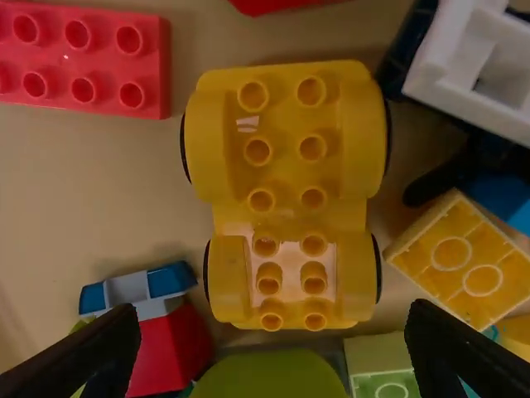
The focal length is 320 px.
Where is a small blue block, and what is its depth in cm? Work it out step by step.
Pixel: (174, 278)
Edges: (148, 286), (193, 273)
Span in pixels = √((193 - 148)² + (286 - 273)²) = 47 px
Actual span ≈ 1.9 cm
Distance from the camera = focal length · actual span / span in pixels = 320 · 1.9 / 47 = 12.9 cm
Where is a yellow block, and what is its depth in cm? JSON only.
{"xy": [286, 140], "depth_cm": 9.9}
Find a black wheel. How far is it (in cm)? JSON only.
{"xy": [183, 143], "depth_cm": 9.9}
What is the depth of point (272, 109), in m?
0.096
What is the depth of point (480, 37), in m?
0.061
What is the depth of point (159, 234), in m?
0.138
